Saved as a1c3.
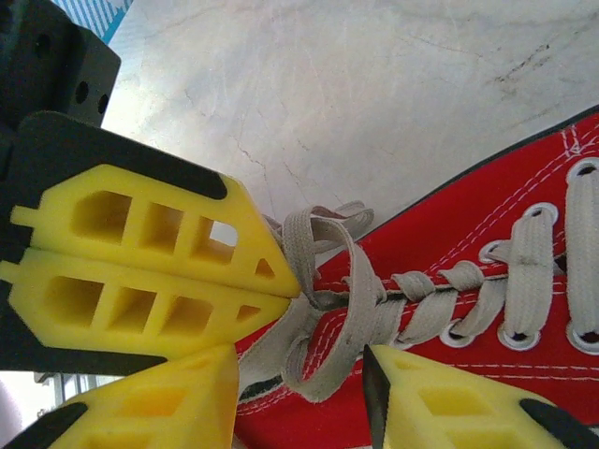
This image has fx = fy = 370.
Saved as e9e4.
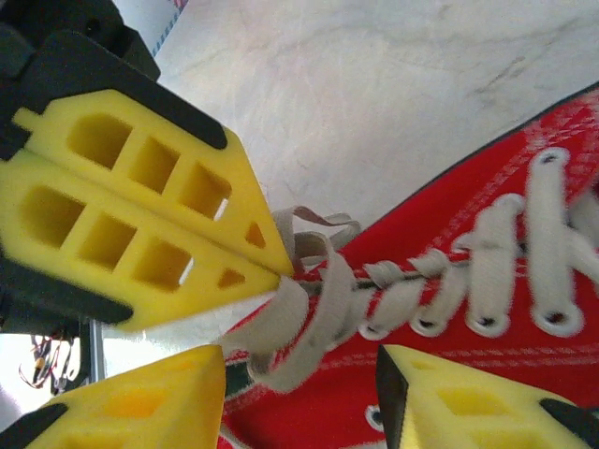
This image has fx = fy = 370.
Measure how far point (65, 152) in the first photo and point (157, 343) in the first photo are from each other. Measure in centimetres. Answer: Close to 4.5 cm.
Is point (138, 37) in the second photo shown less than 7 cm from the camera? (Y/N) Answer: N
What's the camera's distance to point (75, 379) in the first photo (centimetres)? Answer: It's about 33.3 cm away.
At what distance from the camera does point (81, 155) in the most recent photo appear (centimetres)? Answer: Somewhere near 7.5 cm.
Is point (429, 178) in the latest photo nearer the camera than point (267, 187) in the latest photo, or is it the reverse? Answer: Closer: point (429, 178) in the latest photo
